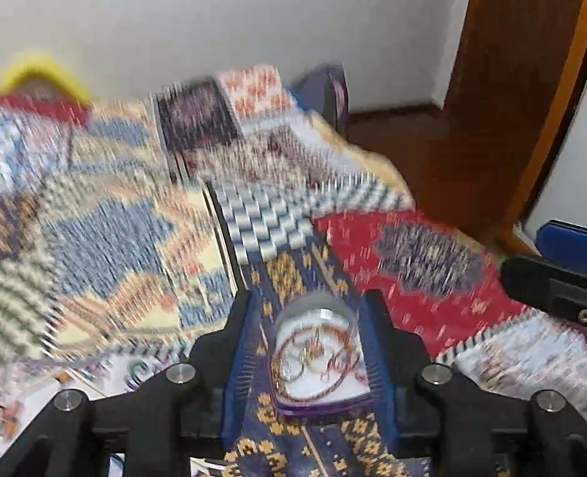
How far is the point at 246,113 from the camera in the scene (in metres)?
0.704

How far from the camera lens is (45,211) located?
425mm

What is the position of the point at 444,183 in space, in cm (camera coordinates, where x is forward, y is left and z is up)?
(164.4, -68.6, 24.2)

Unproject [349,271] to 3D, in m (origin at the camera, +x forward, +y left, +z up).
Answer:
(0.349, -0.051, -0.030)

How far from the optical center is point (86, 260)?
1.090ft

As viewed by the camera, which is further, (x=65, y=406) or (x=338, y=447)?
(x=338, y=447)

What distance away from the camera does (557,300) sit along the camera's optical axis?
10.7 centimetres

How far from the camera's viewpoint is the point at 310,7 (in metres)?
1.390

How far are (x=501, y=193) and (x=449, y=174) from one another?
10.91 inches

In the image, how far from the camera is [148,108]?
2.393 ft

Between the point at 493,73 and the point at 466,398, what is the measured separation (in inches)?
80.93

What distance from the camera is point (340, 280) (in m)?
0.341

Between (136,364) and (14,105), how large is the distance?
55.7 cm

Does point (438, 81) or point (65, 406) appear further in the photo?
point (438, 81)

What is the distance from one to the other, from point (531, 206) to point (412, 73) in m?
1.135

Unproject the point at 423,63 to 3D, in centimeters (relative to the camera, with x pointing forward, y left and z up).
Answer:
(190.4, -72.3, 97.3)

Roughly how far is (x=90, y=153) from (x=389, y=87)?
1.753 metres

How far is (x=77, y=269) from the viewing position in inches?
12.79

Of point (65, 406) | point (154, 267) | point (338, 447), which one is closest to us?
point (65, 406)

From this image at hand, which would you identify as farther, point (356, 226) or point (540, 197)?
point (540, 197)

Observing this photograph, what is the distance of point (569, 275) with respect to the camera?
109 millimetres

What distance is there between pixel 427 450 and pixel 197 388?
50 millimetres

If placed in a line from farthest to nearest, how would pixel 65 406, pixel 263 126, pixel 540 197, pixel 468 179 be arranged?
pixel 468 179 > pixel 540 197 > pixel 263 126 > pixel 65 406
